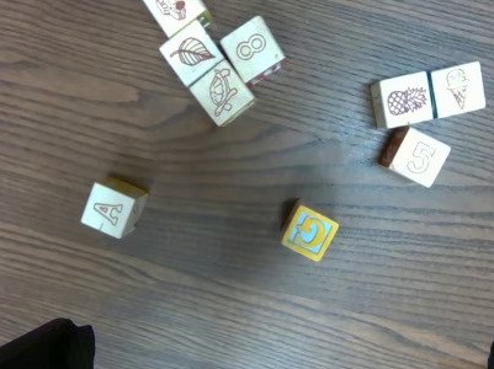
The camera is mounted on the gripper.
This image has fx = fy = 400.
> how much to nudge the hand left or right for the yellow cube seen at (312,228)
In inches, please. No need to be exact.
Just about 1 in to the right.
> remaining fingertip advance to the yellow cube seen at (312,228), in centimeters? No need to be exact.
Approx. 16 cm.
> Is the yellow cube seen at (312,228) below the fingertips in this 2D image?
No.
